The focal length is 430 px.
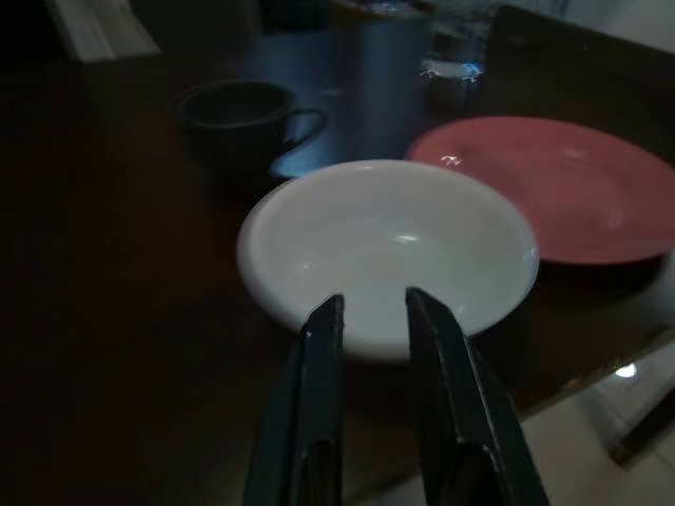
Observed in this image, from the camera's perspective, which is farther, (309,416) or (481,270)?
(481,270)

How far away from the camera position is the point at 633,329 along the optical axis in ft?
0.83

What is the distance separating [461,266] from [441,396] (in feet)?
0.66

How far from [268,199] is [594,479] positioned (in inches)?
35.17

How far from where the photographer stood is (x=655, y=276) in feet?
0.92

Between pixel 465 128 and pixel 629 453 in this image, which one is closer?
pixel 465 128

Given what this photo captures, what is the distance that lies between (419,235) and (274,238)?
99 mm

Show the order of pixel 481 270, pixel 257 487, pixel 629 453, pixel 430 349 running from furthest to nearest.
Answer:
pixel 629 453
pixel 481 270
pixel 430 349
pixel 257 487

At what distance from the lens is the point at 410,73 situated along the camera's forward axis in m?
0.57

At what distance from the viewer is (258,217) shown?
0.25 metres

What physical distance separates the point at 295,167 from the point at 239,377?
0.706 ft

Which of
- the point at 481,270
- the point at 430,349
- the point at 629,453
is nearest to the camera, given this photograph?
the point at 430,349

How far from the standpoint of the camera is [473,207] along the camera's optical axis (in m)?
0.27

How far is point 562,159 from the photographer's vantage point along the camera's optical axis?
38.4 centimetres

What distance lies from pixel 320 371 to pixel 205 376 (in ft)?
0.57

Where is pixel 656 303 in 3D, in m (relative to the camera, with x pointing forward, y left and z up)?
(0.266, -0.197, -0.032)

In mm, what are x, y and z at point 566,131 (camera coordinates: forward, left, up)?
(399, -211, 113)

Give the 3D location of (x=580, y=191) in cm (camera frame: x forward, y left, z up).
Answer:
(35.2, -19.7, 5.0)

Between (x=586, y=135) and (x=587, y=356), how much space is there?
24.1 cm

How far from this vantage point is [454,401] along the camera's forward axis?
0.231 feet

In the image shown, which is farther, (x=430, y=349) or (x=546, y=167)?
(x=546, y=167)

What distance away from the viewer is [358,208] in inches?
11.68

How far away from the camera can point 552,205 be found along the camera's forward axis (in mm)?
340
